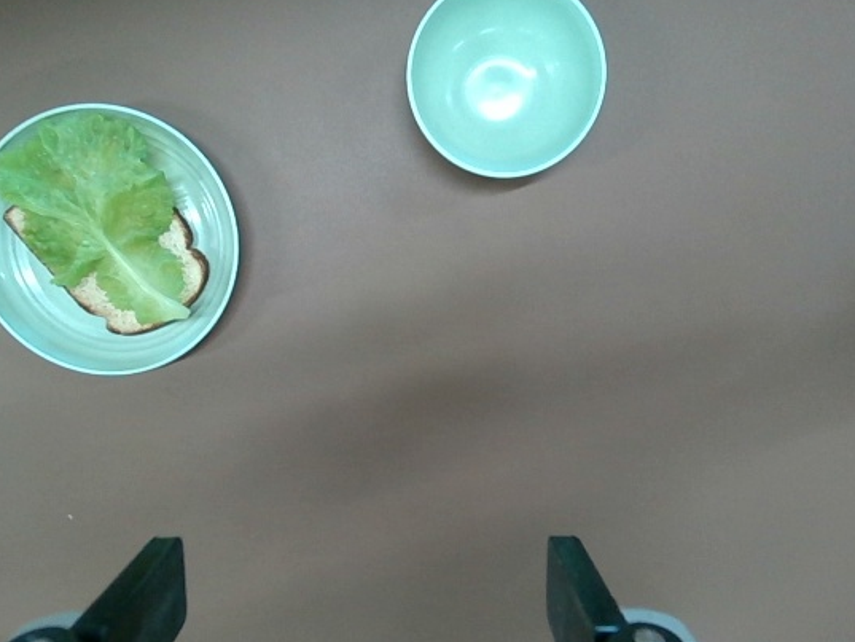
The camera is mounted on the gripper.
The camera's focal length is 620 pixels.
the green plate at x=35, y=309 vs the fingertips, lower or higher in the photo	Higher
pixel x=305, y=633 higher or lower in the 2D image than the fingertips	Lower
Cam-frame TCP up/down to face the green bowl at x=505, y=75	Up
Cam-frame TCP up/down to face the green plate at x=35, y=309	Up
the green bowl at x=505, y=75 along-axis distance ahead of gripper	12.1 inches
